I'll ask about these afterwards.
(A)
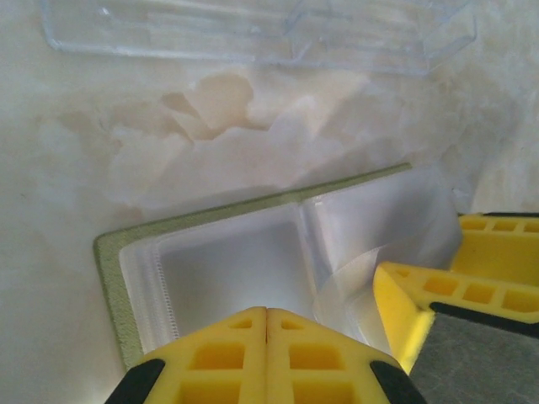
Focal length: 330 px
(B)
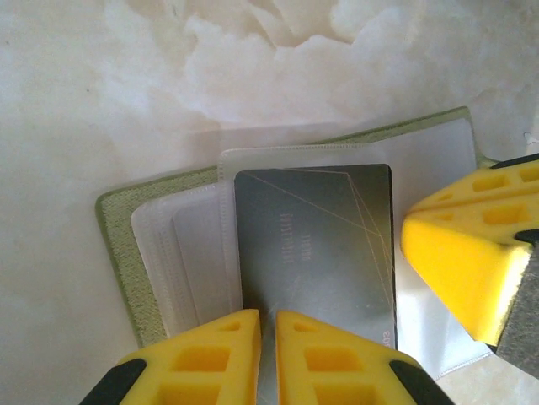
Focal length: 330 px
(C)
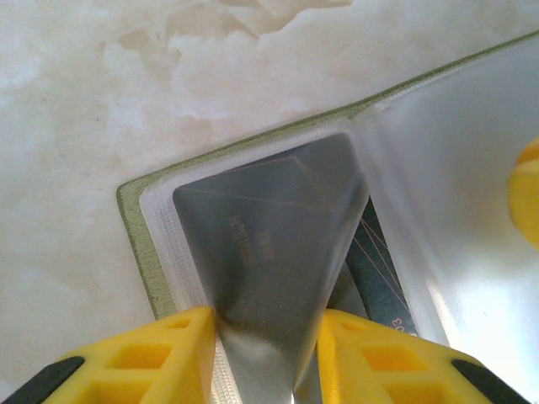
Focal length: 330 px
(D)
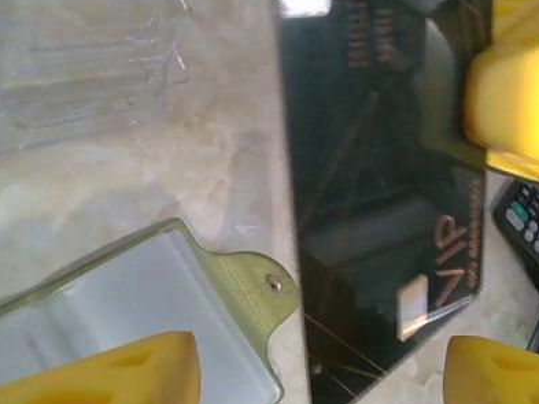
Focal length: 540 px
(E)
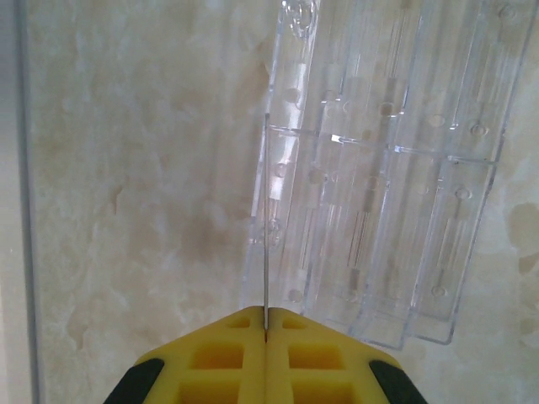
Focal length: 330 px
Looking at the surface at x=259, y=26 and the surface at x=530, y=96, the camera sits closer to the surface at x=530, y=96.
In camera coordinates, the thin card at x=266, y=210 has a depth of 23.9 cm.
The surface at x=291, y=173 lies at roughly 23.2 cm from the camera.
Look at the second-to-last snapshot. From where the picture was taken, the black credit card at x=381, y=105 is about 8.6 cm away.
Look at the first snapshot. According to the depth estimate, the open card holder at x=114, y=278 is 11.5 cm from the camera.
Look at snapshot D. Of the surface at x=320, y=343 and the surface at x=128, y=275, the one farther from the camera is the surface at x=128, y=275.
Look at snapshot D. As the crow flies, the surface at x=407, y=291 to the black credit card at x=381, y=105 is 3.5 cm.
